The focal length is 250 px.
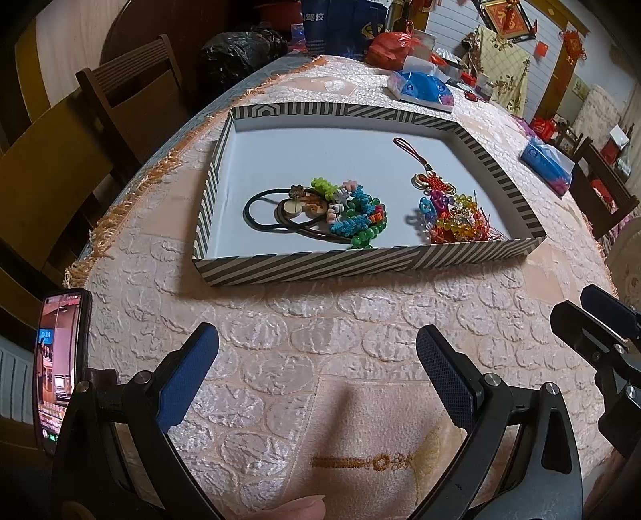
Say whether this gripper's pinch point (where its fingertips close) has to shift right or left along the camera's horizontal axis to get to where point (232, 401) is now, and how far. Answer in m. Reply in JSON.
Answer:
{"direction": "left", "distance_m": 0.050}

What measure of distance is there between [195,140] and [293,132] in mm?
132

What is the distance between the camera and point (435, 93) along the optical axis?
38.5 centimetres

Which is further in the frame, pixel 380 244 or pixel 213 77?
pixel 213 77

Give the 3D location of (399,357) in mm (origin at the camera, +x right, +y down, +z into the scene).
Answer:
(54, 62, 148)

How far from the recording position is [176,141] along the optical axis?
0.273 m

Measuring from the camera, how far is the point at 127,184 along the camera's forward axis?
8.94 inches

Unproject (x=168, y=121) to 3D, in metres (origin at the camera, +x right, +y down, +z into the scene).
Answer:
(-0.460, -0.439, 0.575)

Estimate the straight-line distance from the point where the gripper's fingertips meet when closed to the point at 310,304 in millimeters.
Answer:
34

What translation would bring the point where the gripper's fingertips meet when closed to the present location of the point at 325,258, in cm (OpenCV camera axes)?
(0.5, -3.7, 1.7)

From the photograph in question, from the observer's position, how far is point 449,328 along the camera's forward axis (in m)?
0.160

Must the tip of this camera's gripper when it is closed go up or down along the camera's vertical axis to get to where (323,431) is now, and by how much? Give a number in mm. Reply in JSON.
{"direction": "down", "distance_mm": 63}

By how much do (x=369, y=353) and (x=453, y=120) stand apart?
1.620 feet

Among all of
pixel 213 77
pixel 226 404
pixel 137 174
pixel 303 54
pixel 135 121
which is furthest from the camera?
pixel 303 54

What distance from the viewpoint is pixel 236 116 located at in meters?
0.258

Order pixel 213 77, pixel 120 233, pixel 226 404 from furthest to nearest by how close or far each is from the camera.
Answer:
pixel 213 77 > pixel 120 233 > pixel 226 404

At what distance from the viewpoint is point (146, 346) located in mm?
135

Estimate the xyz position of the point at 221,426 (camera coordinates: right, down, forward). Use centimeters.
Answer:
(-5.6, 9.7, 11.5)

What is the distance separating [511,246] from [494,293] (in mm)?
47

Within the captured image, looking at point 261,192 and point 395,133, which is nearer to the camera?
point 261,192

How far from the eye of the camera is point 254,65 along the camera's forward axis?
0.604 meters

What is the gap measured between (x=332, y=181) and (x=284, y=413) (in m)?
0.200

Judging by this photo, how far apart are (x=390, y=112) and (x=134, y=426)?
374 mm

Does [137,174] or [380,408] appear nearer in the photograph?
[380,408]

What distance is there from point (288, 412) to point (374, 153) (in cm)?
27.3

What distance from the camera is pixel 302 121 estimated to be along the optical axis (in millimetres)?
280

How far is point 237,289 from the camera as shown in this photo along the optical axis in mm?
165
